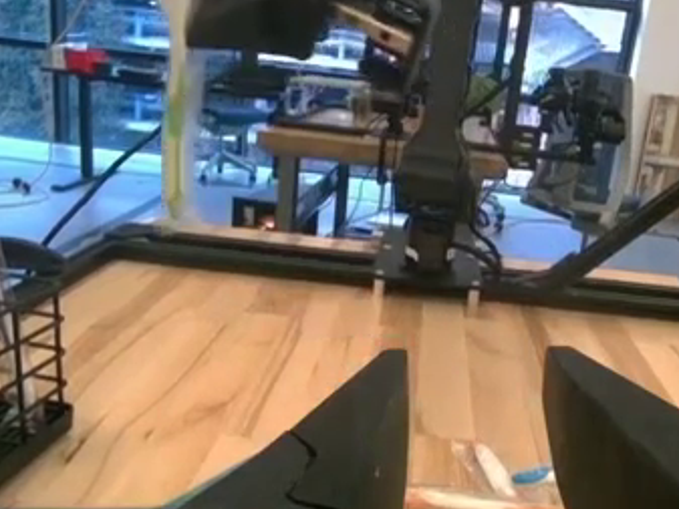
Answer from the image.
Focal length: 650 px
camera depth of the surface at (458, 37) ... 65 centimetres
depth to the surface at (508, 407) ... 51 centimetres
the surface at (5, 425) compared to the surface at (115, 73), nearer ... the surface at (5, 425)
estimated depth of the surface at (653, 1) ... 397 centimetres
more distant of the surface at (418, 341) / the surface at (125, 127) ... the surface at (125, 127)
